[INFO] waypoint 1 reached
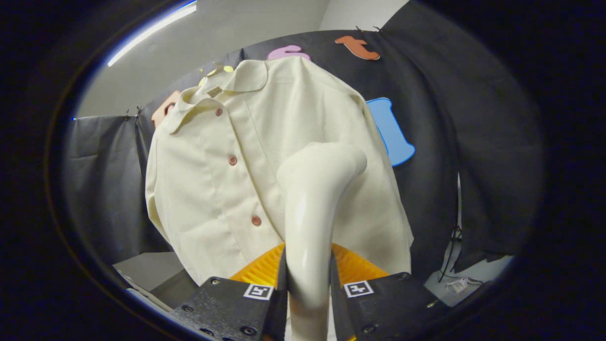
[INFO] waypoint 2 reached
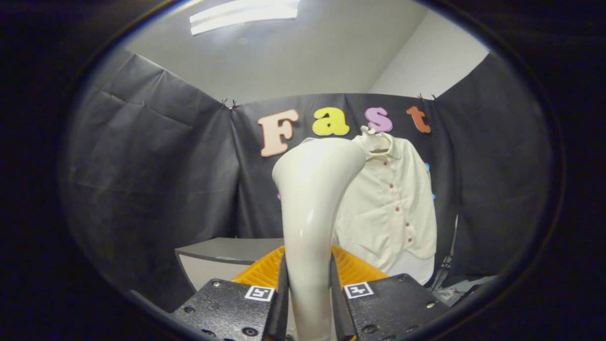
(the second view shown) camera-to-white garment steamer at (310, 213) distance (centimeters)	11
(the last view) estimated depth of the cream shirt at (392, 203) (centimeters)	46
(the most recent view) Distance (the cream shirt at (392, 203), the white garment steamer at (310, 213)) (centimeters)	46
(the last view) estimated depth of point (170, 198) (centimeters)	51
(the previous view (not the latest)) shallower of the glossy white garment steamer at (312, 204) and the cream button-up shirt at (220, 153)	glossy white garment steamer
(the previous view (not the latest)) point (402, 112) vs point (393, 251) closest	point (393, 251)
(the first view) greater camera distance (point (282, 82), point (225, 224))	point (282, 82)
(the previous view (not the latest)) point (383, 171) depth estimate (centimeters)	20
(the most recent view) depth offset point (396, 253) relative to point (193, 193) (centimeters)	-23
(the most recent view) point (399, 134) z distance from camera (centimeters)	94
